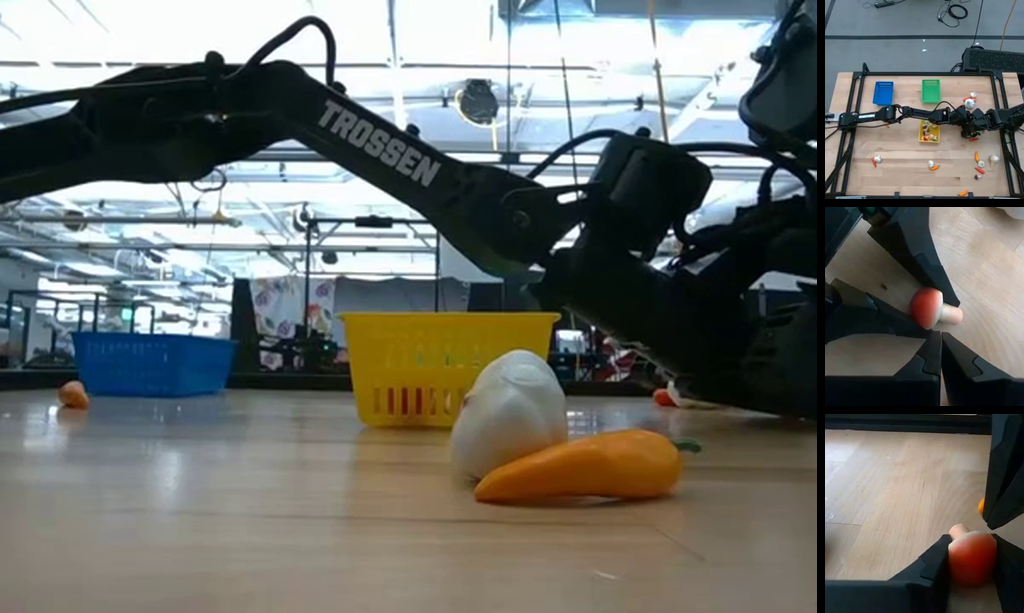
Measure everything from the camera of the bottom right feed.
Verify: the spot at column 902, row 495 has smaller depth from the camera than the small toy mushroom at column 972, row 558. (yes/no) no
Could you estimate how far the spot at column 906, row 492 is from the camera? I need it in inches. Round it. Depth: 6 in.
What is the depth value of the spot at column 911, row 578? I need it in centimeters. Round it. Estimated at 6 cm.
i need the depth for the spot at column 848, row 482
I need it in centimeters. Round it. The spot at column 848, row 482 sits about 16 cm away.
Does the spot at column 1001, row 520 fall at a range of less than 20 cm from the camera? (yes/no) yes
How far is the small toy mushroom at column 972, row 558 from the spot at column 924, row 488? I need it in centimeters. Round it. Best guess: 8 cm.
